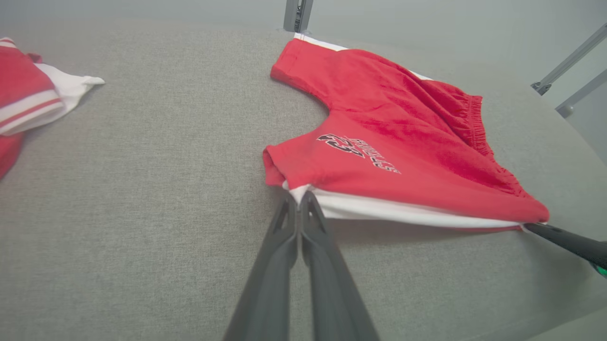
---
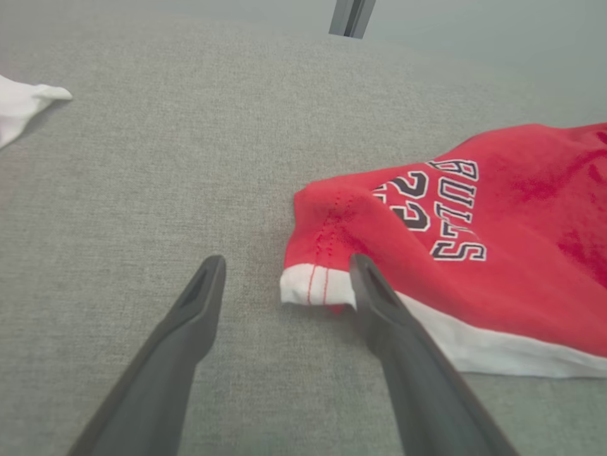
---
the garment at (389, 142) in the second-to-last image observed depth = 26.5 centimeters
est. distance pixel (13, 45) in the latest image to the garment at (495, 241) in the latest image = 34.9 centimeters
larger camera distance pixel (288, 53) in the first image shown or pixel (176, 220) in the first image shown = pixel (288, 53) in the first image shown
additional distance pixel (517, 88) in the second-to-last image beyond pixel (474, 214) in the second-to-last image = 26.6 centimeters
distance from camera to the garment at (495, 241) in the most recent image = 15.9 centimeters
